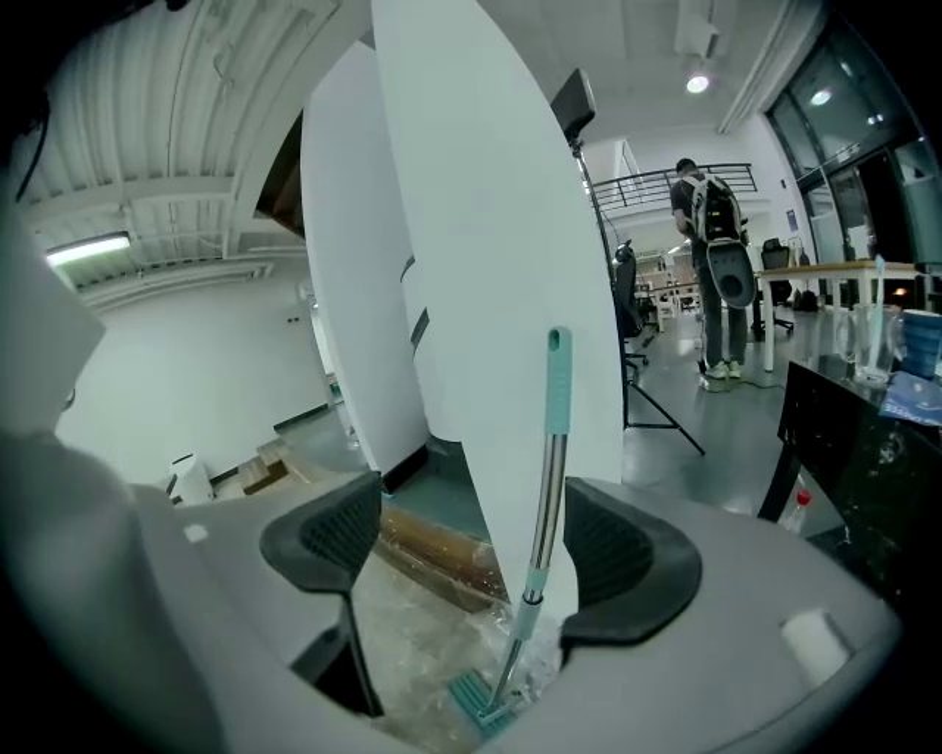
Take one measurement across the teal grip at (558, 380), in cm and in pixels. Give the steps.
Actual size ≈ 9.7 cm
Endpoints: (557, 433), (560, 327)
Size in pixels = sqrt((560 - 557)^2 + (433 - 327)^2) = 106 px
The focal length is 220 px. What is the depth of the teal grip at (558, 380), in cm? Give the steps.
Depth = focal length * actual size / size in pixels = 220 * 9.7 / 106 = 20.1 cm
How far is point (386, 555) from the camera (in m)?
0.729
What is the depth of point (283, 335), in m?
2.667
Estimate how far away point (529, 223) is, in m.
0.177
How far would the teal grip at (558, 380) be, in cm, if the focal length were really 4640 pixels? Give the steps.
Depth = focal length * actual size / size in pixels = 4640 * 9.7 / 106 = 424.6 cm
